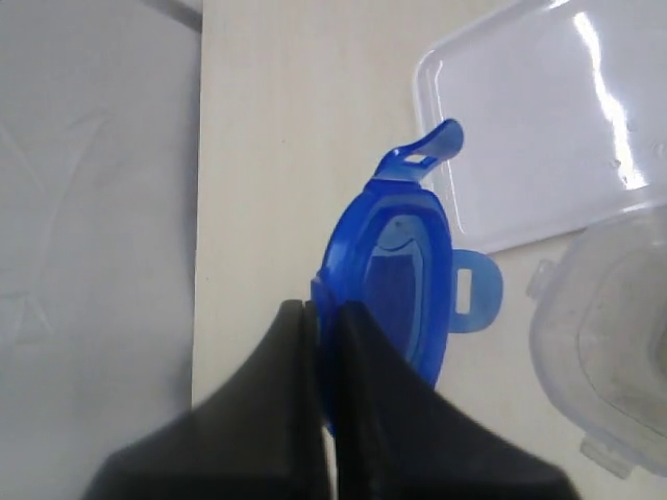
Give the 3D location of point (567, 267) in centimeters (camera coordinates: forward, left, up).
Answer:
(34.5, -15.7, -2.7)

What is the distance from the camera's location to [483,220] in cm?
39.2

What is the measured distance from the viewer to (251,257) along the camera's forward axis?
0.575 m

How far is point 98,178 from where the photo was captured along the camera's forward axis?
2.012 ft

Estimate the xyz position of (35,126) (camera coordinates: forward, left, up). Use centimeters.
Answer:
(57.8, 33.0, 11.2)

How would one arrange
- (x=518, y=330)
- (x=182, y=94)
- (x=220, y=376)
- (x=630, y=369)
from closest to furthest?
(x=630, y=369), (x=518, y=330), (x=220, y=376), (x=182, y=94)

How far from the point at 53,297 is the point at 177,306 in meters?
0.142

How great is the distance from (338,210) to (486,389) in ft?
0.702

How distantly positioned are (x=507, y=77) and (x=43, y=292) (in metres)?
0.485

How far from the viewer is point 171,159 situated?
699 mm

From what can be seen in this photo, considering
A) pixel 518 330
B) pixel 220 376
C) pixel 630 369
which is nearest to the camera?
pixel 630 369

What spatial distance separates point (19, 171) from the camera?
548mm

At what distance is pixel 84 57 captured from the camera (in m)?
0.653

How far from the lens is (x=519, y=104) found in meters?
0.392

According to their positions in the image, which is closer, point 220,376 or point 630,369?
point 630,369

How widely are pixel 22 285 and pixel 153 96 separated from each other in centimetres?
31.5

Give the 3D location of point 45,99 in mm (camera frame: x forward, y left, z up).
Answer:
(597, 329, 147)

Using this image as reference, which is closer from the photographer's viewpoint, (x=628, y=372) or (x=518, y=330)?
(x=628, y=372)

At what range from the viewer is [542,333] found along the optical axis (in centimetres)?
34.6

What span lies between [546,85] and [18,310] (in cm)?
51.5

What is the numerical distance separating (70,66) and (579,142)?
0.581 meters

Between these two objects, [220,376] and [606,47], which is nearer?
[606,47]

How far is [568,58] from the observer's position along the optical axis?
0.373 metres
